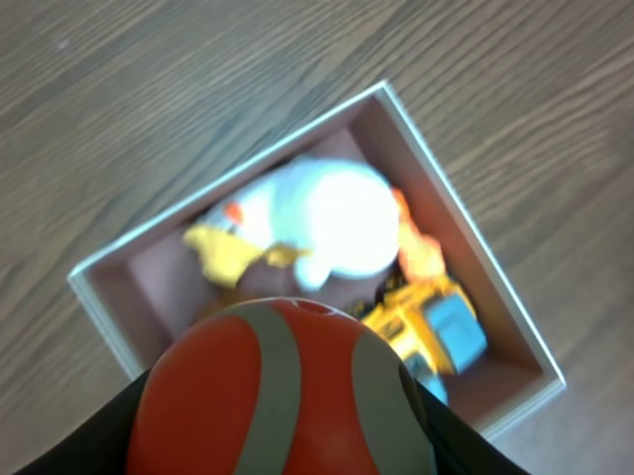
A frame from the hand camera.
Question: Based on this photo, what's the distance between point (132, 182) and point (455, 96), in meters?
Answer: 0.245

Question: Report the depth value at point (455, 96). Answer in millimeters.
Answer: 328

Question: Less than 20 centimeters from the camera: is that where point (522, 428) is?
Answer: No

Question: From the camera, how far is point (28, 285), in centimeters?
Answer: 28.6

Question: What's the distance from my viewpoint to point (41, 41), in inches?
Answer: 11.3

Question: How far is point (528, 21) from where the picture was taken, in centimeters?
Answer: 33.5

